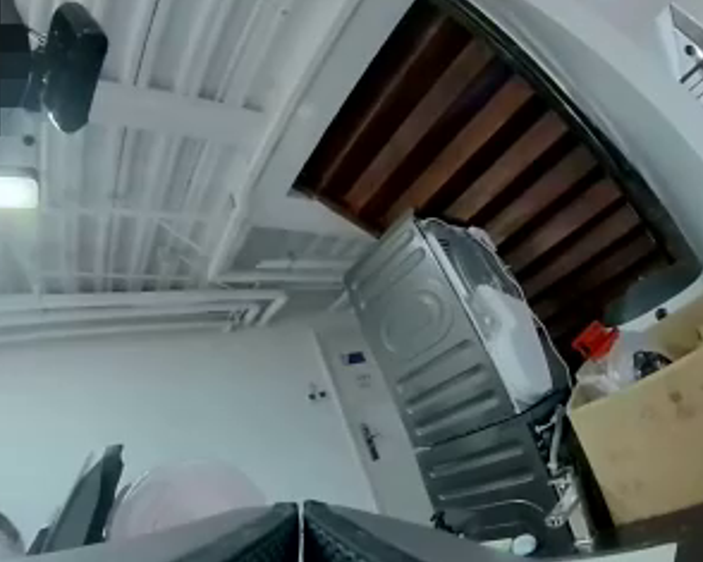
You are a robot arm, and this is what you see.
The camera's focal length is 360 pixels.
Prompt: From this vantage point, how far off is the spot at (x=618, y=292) in m?
Response: Roughly 2.27 m

Prompt: The spot at (x=125, y=259) or the spot at (x=295, y=369), which one's closer?
Response: The spot at (x=125, y=259)

Prompt: depth of the spot at (x=386, y=247)
Report lengths in m.
Response: Roughly 1.50 m

Prompt: Let me know the depth of the spot at (x=632, y=259). Report lengths in m.
Response: Roughly 2.17 m

Prompt: depth from camera for the spot at (x=46, y=496)
Report lengths in m.
Response: Roughly 1.45 m

Prompt: Determine whether the spot at (x=285, y=450) is located at a distance greater than 1 m from the camera.
Response: Yes

Prompt: How long would a straight line from the spot at (x=295, y=369) to the spot at (x=386, y=247) be in m?
Response: Roughly 1.83 m

